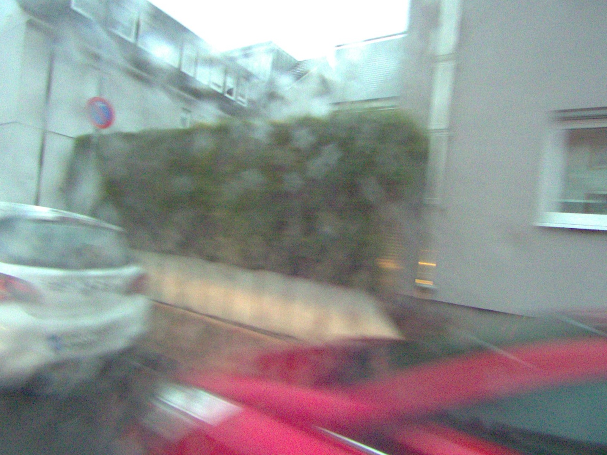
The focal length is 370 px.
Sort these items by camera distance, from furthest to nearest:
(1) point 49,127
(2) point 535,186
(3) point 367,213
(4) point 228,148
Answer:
(1) point 49,127 > (4) point 228,148 > (2) point 535,186 > (3) point 367,213

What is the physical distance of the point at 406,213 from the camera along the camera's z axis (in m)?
5.17

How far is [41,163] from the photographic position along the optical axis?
10.8 meters

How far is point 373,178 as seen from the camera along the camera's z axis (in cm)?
425

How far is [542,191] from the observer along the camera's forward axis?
458 cm

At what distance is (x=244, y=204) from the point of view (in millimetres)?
5087

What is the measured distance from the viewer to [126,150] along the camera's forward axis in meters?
6.38

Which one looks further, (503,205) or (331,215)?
(503,205)

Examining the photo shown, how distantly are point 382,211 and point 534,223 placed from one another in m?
1.86

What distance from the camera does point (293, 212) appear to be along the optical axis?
185 inches

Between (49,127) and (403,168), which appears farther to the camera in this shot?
(49,127)

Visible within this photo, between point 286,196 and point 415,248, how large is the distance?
1919 mm

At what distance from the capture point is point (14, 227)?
2872mm

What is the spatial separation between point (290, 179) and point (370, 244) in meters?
1.28

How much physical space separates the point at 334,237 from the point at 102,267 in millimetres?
2487

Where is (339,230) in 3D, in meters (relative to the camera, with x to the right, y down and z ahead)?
(0.41, 0.03, 4.42)

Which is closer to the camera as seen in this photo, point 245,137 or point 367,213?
point 367,213

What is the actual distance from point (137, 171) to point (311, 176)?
11.0 feet

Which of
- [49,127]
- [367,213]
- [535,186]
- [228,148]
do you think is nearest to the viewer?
[367,213]

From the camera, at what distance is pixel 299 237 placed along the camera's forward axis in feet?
15.4

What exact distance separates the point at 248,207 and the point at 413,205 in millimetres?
2246

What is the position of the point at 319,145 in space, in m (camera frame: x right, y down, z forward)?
(0.18, -0.94, 4.51)

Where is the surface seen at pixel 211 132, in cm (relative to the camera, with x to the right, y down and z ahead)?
(-133, -132, 540)
